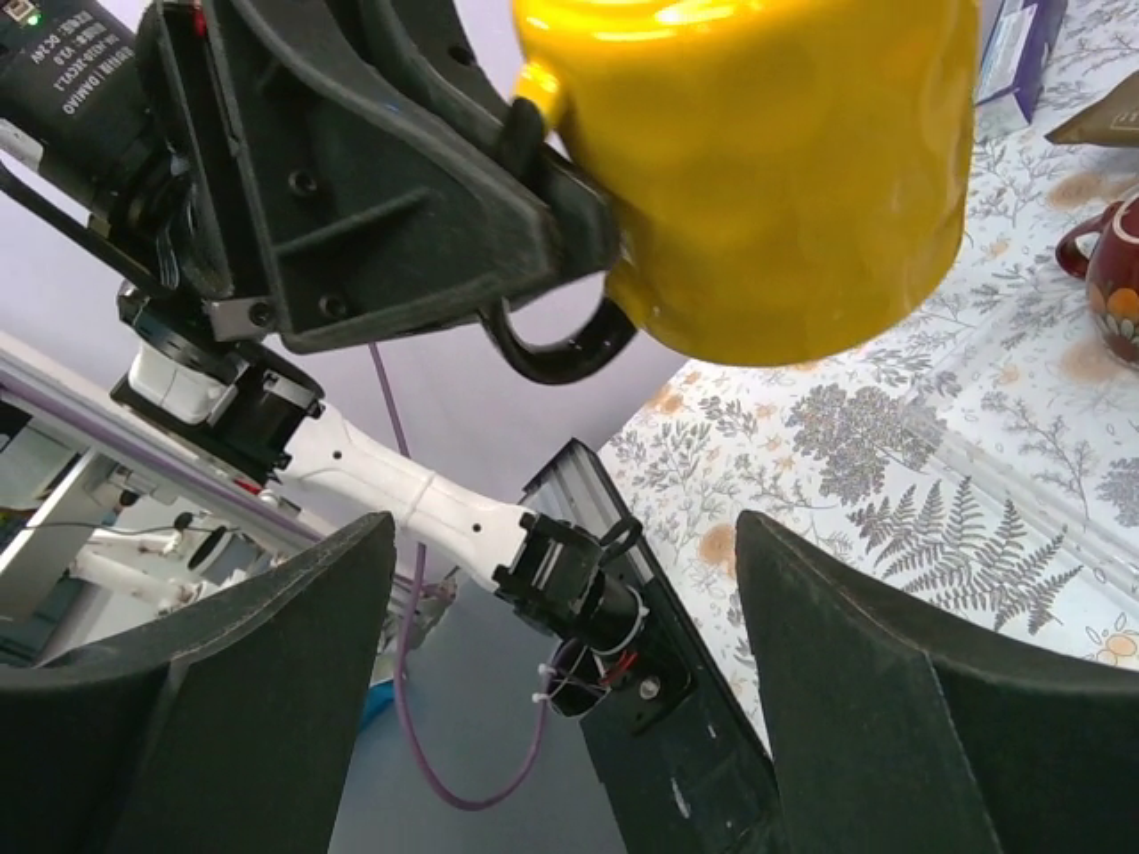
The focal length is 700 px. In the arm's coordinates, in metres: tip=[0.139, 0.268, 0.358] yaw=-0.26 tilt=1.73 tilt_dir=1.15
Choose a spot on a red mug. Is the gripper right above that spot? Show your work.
Red mug: at (1109, 274)
Where the gripper would land: below the image
Offset right in the image ≈ 0.187 m
Offset up in the image ≈ 0.280 m
Image right, in the arm's axes = (cos(yaw), sin(yaw)) = (cos(-0.26), sin(-0.26)) = (0.966, -0.257)
Image up, in the arm's axes = (-sin(yaw), cos(yaw)) = (0.257, 0.966)
Move = offset right * image right + offset up * image up = 0.187 * (0.966, -0.257) + 0.280 * (0.257, 0.966) = (0.253, 0.222) m
Goal = tip + move = (0.139, 0.268) + (0.253, 0.222) = (0.392, 0.490) m
Length of the move = sqrt(0.253^2 + 0.222^2) = 0.337 m
Lined up (within 0.02 m)? 0.337 >= 0.02, so no
